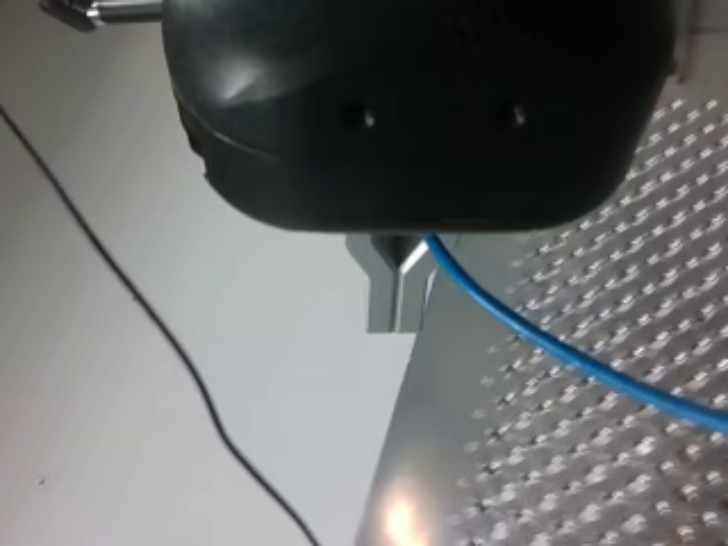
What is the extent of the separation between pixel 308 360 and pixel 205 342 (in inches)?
9.08

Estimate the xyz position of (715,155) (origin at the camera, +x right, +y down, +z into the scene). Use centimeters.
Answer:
(21.1, -7.0, 42.7)

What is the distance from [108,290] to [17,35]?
1.219 meters

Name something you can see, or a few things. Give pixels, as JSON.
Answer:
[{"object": "blue cable", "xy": [578, 365]}, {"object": "thin black wire", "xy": [137, 292]}]

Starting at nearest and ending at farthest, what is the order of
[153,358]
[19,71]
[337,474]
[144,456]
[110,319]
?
[337,474] → [144,456] → [153,358] → [110,319] → [19,71]

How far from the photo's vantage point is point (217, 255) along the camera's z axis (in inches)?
57.39

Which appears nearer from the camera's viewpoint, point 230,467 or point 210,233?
point 230,467

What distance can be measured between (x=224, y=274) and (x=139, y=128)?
0.581m

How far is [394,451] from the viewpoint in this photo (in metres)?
0.388

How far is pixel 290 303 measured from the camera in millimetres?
1329

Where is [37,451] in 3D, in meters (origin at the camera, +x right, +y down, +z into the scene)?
(-0.644, 0.352, 1.337)

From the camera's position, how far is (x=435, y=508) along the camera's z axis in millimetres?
364

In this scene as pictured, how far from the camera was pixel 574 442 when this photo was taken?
0.361m

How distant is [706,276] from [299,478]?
87.2 cm

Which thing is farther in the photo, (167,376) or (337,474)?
(167,376)

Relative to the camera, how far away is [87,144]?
5.910 feet

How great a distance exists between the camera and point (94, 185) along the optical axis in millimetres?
1708

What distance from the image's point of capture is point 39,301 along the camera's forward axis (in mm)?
1563
